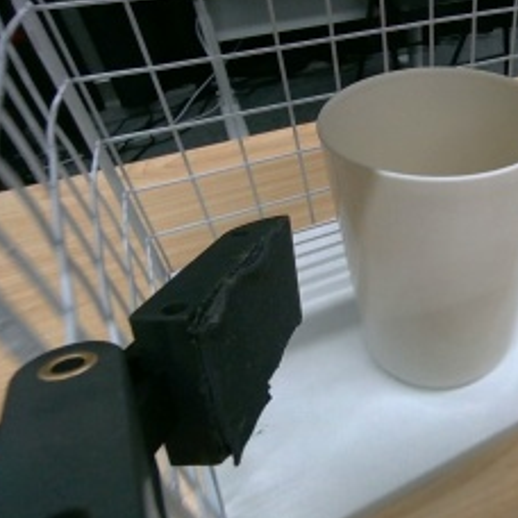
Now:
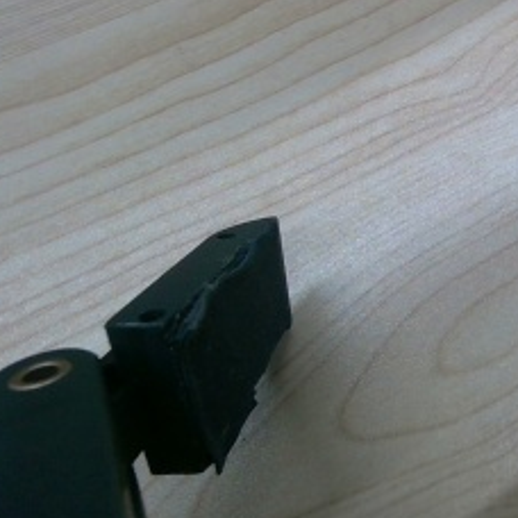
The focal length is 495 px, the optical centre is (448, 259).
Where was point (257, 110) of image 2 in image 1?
out of view
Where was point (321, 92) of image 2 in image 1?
out of view
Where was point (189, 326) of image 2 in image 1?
on the gripper
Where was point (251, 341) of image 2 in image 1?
on the gripper
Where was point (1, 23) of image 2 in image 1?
out of view
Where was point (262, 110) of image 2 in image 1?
out of view
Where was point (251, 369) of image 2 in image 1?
on the gripper
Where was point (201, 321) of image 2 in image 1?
on the gripper
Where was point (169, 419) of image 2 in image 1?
on the gripper
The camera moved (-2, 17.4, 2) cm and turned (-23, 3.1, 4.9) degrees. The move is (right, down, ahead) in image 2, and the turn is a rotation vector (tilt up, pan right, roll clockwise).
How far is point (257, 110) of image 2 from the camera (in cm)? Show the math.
In image 1: out of view, so can't triangulate
Depth by eye ≈ 12.4 cm
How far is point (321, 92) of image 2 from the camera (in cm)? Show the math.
In image 1: out of view, so can't triangulate
Depth by eye ≈ 12.7 cm
